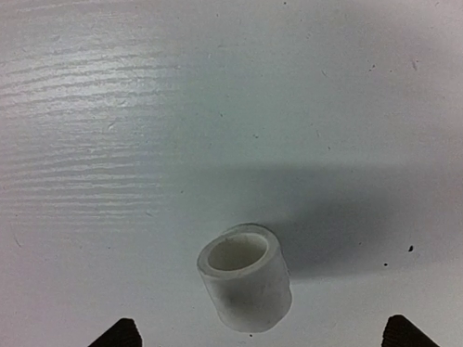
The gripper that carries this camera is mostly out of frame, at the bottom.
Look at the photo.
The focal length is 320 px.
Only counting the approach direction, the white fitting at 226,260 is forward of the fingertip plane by 3.8 cm.
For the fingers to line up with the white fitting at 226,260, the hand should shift 1.7 cm to the left.
